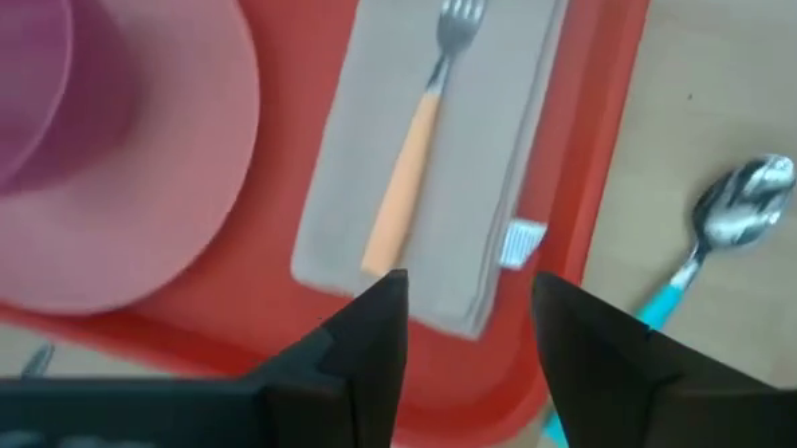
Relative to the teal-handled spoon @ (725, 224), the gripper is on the left.
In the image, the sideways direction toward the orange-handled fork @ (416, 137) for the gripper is left.
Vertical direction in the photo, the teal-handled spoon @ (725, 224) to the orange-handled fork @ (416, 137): up.
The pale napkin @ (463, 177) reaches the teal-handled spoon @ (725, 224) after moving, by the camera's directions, 14.5 centimeters right, 2.7 centimeters down and 1.1 centimeters back.
